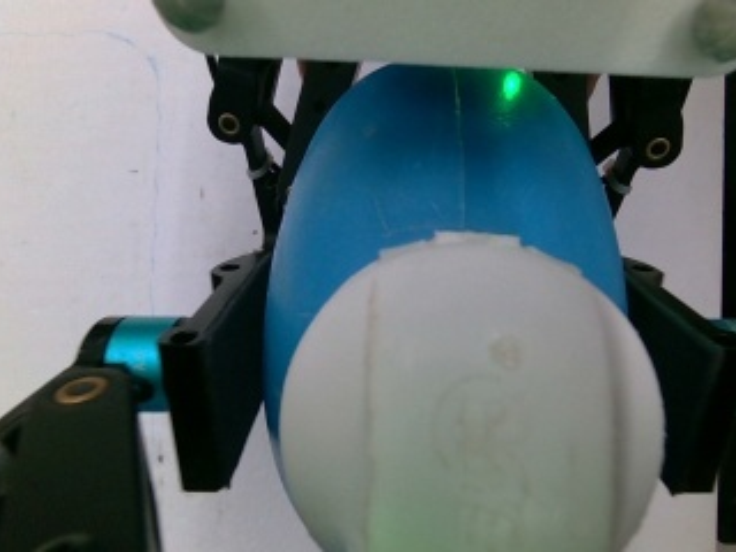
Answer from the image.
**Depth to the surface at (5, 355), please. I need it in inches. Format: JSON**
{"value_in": 11.1}

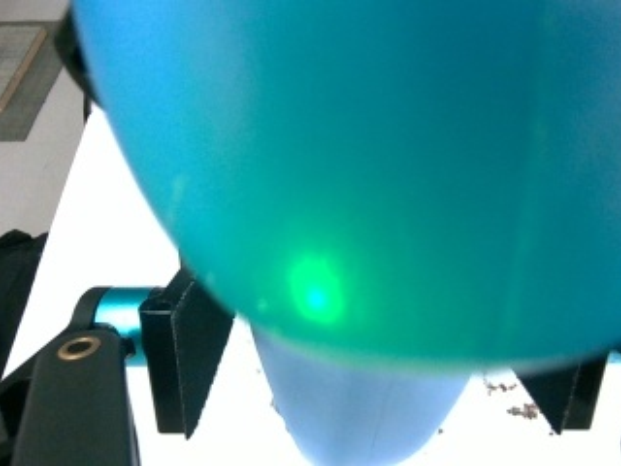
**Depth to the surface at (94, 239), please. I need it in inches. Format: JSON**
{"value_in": 9.4}

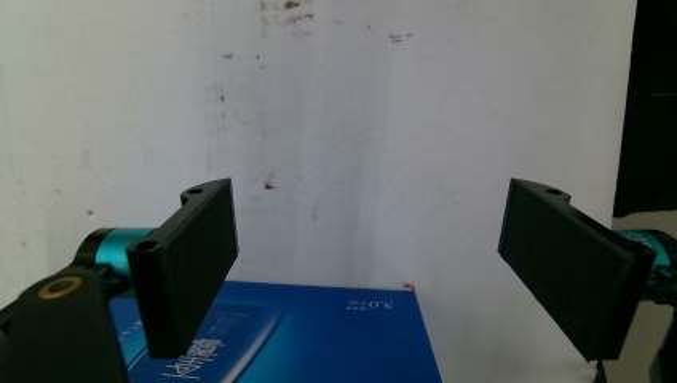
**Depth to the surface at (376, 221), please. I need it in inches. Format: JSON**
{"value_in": 10.5}

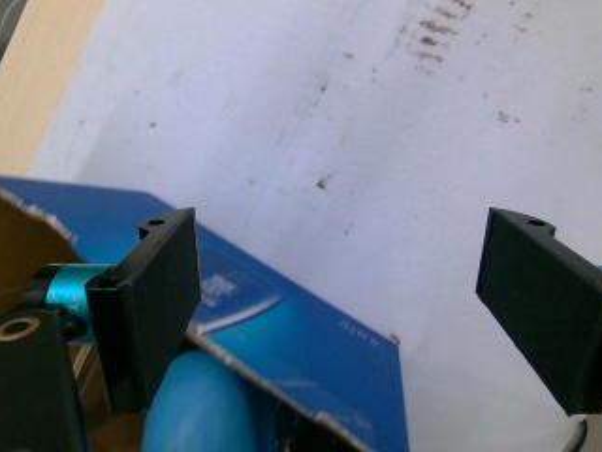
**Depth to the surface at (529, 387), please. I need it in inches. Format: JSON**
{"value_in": 12.0}

